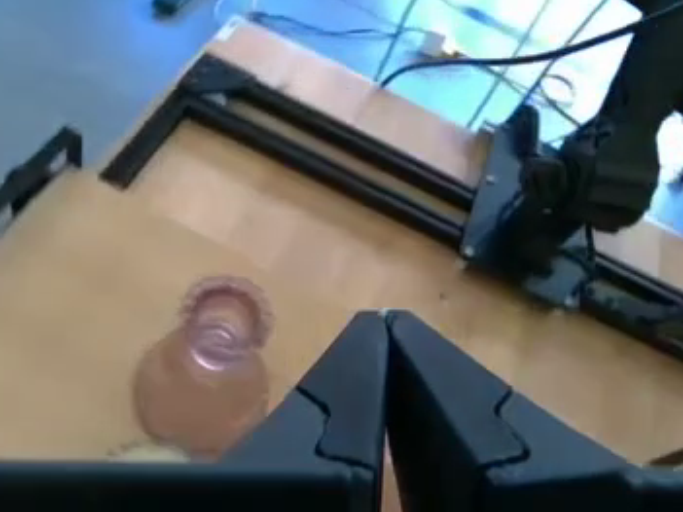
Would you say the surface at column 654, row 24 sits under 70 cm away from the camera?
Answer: Yep
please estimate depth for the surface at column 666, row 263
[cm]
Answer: Roughly 70.6 cm from the viewpoint.
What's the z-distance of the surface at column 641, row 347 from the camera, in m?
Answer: About 0.637 m from the camera.
